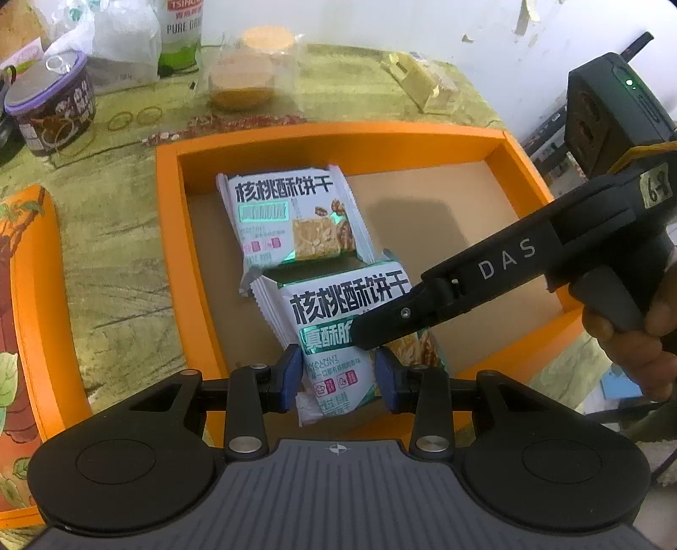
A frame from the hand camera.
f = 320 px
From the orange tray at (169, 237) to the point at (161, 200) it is 2.9 cm.
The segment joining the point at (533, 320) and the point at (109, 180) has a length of 43.0 cm.
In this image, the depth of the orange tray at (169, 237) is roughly 16.4 cm.
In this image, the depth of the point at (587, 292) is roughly 11.4 cm.
